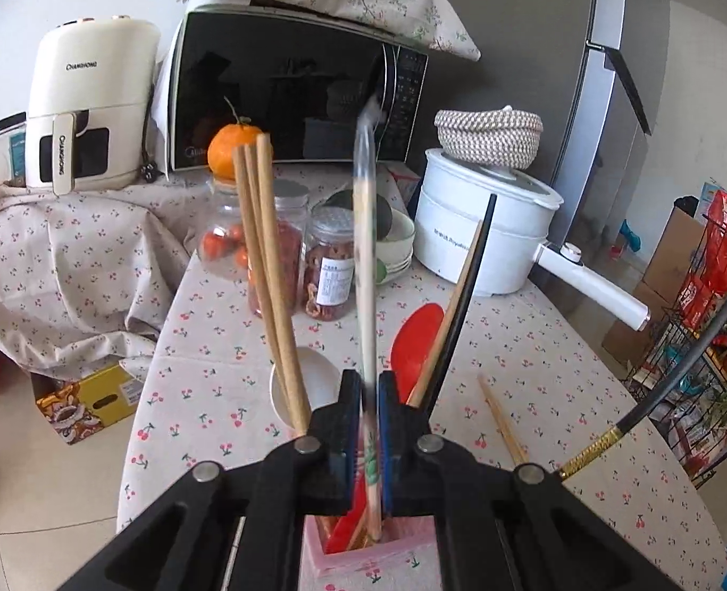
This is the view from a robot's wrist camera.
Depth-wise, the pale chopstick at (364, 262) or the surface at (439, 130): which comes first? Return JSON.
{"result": "pale chopstick at (364, 262)"}

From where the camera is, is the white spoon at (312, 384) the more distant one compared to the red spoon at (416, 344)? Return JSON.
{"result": false}

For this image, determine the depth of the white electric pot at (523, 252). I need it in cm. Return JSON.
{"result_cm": 43.5}

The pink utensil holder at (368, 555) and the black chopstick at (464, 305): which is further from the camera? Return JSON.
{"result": "black chopstick"}

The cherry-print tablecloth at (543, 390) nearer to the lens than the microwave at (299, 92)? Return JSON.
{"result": true}

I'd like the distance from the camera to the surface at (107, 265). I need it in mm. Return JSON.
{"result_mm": 385}

